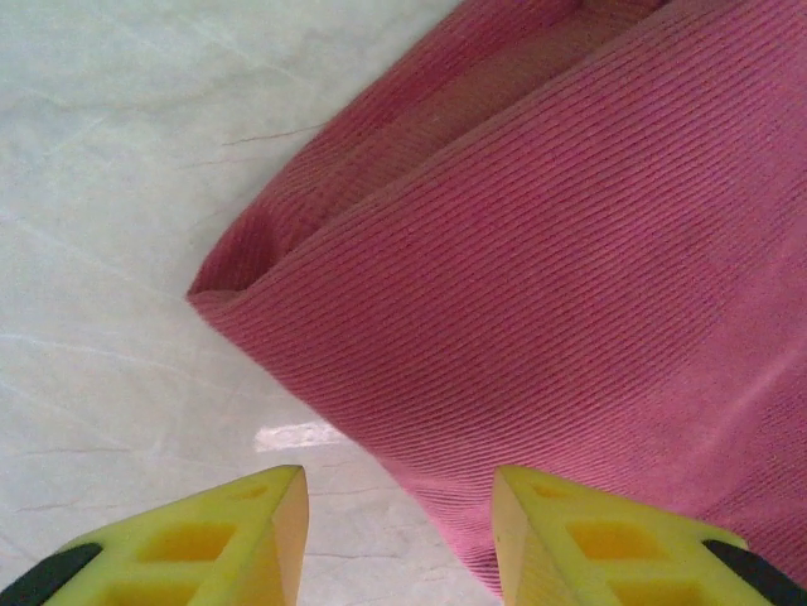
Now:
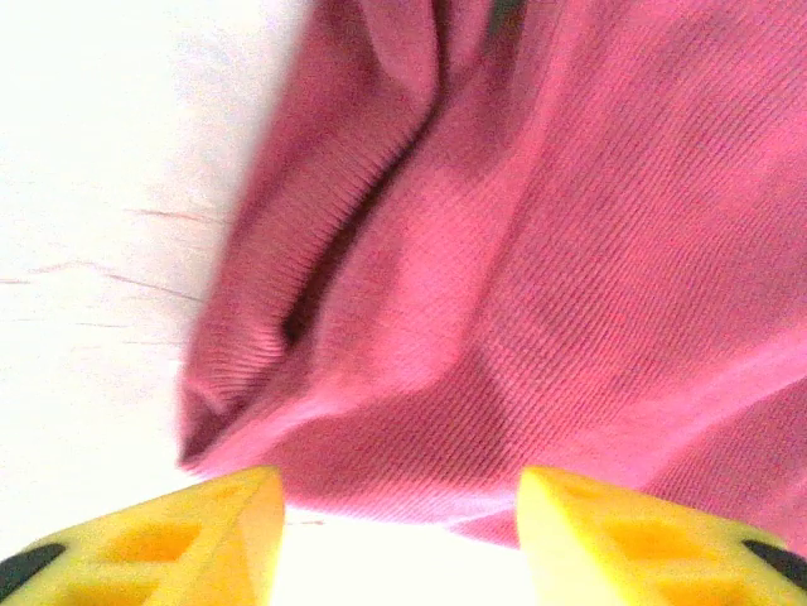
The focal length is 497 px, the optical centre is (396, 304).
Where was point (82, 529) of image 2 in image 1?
on the gripper
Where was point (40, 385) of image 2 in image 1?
out of view
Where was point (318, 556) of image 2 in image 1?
out of view
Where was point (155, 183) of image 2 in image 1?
hidden
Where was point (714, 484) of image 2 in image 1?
out of view
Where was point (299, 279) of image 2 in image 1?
moved
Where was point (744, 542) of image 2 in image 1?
on the gripper
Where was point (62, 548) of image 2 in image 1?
on the gripper
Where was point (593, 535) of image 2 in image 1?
on the gripper
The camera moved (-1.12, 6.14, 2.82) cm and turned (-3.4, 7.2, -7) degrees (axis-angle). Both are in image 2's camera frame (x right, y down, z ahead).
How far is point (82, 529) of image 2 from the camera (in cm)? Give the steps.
Match in image 1: it moves with the camera, so can't triangulate
Depth by eye ≈ 6.7 cm
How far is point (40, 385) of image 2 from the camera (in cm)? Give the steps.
Match in image 1: out of view, so can't triangulate
Depth by eye ≈ 11.8 cm
